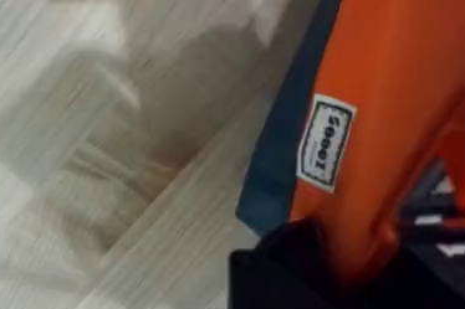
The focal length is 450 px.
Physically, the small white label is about 3cm in length.
